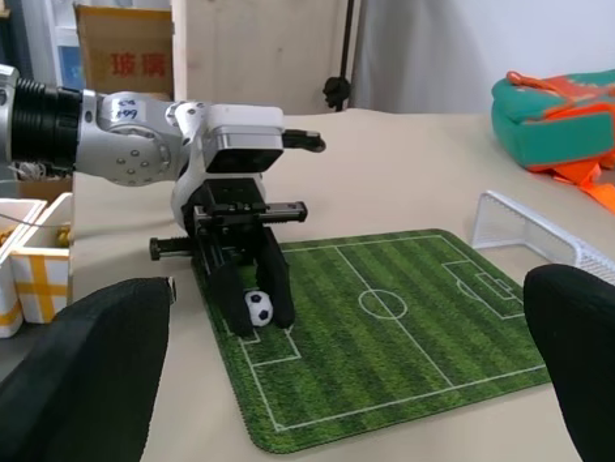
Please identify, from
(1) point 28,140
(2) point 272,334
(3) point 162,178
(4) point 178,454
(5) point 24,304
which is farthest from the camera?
(5) point 24,304

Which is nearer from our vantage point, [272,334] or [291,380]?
[291,380]

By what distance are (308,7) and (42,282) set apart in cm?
97.2

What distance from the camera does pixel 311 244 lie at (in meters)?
0.426

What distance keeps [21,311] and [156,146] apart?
1.242 meters

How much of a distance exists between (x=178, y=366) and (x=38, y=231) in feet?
4.379

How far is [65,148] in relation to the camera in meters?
0.369

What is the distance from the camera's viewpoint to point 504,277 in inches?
15.68

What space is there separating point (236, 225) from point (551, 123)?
456 millimetres

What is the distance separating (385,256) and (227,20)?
94.0 cm

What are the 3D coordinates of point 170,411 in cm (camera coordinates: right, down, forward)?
(-6.8, 9.0, 25.5)

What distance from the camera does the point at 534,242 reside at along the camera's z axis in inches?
17.75

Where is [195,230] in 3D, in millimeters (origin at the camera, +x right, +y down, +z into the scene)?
(-76, 0, 354)

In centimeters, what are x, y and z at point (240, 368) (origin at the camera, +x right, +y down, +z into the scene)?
(-3.7, 7.7, 28.6)

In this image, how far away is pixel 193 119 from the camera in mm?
398

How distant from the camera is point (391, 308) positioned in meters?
0.349

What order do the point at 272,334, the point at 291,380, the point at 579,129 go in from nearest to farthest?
the point at 291,380 < the point at 272,334 < the point at 579,129

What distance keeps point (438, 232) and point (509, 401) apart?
8.23 inches

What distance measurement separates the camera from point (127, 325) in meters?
0.081

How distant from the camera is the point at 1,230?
151.7 cm

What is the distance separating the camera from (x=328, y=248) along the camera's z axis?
421 mm

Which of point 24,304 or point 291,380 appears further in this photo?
point 24,304

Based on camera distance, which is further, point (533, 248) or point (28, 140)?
point (533, 248)
